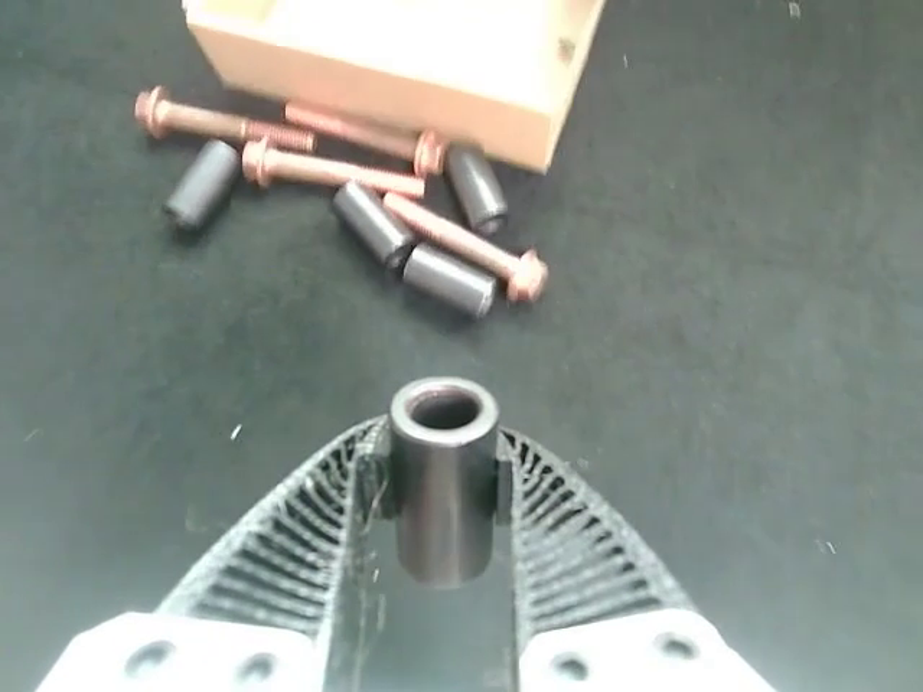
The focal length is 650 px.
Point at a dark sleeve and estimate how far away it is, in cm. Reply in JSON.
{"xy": [444, 498], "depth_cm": 11.2}
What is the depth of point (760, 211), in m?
0.283
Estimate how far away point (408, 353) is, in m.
0.262
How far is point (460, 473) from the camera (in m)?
0.110
